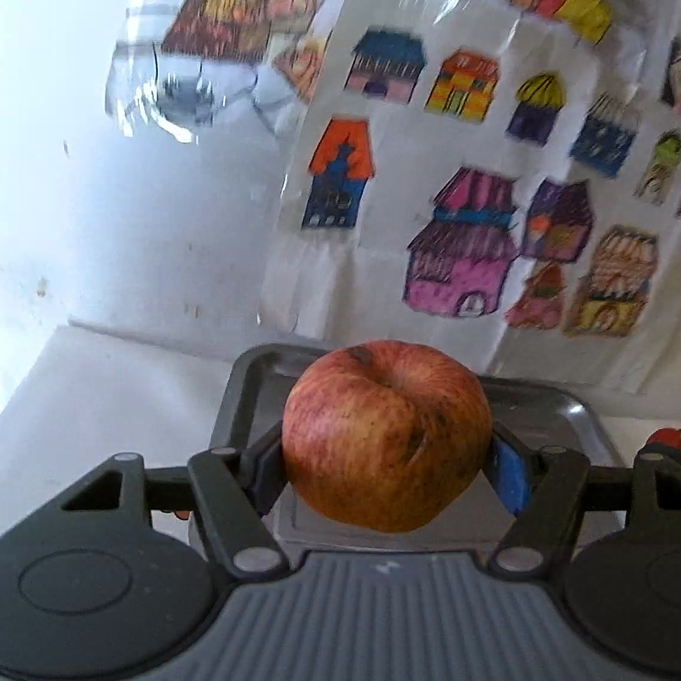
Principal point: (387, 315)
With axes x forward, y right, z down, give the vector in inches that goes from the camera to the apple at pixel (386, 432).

(4.4, 0.0, 1.1)

